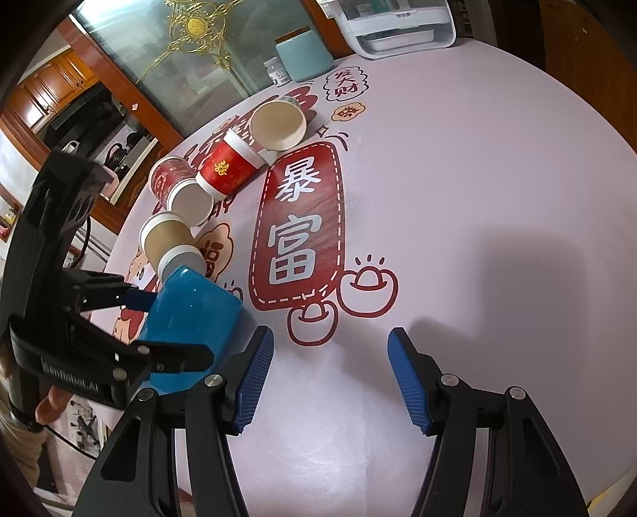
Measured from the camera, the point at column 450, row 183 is 17.6 centimetres away.
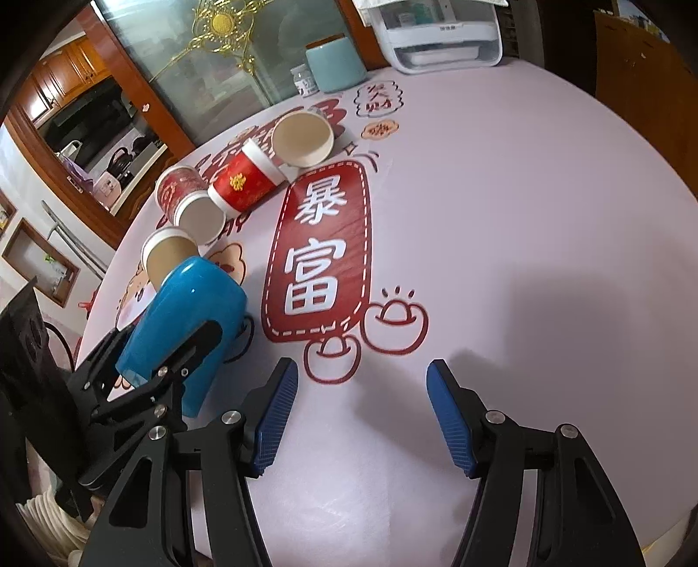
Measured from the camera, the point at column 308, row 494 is 12.7 centimetres away.
